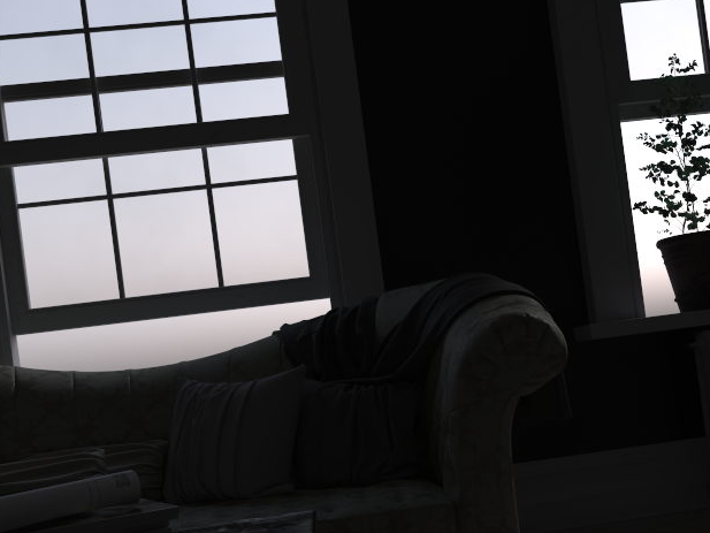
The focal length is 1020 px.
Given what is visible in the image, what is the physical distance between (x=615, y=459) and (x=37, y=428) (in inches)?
98.1

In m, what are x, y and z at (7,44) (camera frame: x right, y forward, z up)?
(-1.48, 4.63, 0.94)

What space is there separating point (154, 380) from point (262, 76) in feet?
4.88

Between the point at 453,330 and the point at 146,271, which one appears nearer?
the point at 453,330

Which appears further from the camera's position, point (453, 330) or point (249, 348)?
point (249, 348)

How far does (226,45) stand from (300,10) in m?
0.36

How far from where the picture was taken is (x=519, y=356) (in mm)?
2948

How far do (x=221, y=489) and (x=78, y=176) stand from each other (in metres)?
1.80

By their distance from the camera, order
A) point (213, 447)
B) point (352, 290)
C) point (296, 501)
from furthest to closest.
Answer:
point (352, 290) → point (213, 447) → point (296, 501)

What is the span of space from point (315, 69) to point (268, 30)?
28 cm

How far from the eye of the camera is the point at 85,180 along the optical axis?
463 cm

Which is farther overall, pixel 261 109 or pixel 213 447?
pixel 261 109

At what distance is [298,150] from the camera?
15.2 ft

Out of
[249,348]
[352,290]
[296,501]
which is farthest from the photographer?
[352,290]

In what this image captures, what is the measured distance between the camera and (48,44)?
15.2 ft

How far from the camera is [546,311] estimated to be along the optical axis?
3.17 meters

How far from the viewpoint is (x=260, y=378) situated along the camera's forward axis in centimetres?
389

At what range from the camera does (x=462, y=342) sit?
306 centimetres

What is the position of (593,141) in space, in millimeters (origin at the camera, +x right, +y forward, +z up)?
(1079, 4612, 568)

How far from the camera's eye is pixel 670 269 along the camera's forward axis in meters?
4.52

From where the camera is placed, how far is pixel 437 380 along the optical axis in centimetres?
341

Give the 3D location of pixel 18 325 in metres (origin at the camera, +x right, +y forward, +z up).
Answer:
(-1.44, 4.52, -0.26)

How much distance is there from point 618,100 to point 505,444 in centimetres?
229
